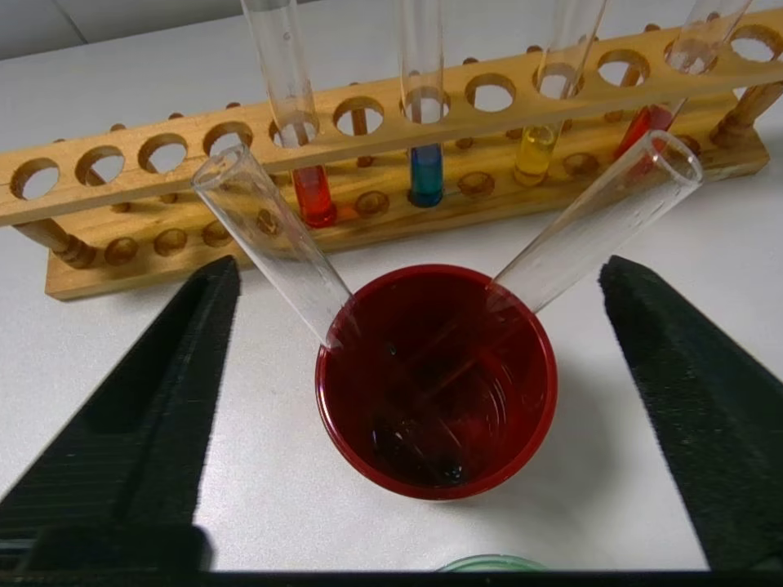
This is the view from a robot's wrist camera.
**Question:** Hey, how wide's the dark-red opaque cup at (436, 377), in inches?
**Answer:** It measures about 3.2 inches.

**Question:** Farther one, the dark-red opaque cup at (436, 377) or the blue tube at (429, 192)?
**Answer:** The blue tube, by depth.

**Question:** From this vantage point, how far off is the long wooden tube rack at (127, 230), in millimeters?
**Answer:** 311 millimeters, roughly.

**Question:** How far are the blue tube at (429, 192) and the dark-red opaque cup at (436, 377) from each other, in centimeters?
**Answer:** About 10.4 centimeters apart.

